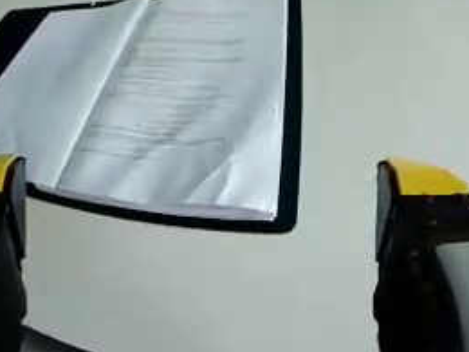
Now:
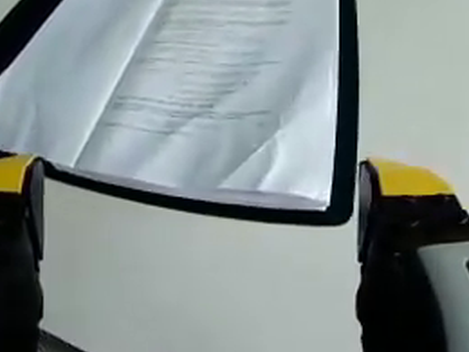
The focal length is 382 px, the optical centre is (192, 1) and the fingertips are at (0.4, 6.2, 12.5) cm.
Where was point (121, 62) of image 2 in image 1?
[92, 95]
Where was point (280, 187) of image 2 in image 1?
[234, 201]
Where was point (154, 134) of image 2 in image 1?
[125, 158]
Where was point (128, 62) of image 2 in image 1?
[99, 95]
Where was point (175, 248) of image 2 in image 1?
[146, 255]
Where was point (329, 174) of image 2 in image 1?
[275, 190]
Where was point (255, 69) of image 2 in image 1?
[212, 102]
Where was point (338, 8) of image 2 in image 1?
[286, 46]
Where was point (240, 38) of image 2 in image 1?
[200, 74]
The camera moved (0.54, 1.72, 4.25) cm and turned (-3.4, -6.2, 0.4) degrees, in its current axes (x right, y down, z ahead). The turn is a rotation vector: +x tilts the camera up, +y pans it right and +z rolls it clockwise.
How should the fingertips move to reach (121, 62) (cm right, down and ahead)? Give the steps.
Same point in image 1: (92, 95)
Lens distortion: too large to triangulate
Depth ≈ 35.2 cm
Right of the camera ≈ -6.6 cm
Down from the camera ≈ 5.8 cm
Offset = (right, down, depth) - fingertips = (-6.6, 5.8, 35.2) - (0.4, 6.2, 12.5) = (-7.0, -0.4, 22.7) cm
Between the fingers? no
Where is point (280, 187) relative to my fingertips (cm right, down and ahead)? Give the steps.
Same point in image 1: (234, 201)
Lens distortion: too large to triangulate
Depth ≈ 20.1 cm
Right of the camera ≈ 5.2 cm
Down from the camera ≈ 10.9 cm
Offset = (right, down, depth) - fingertips = (5.2, 10.9, 20.1) - (0.4, 6.2, 12.5) = (4.8, 4.7, 7.6) cm
Between the fingers? no
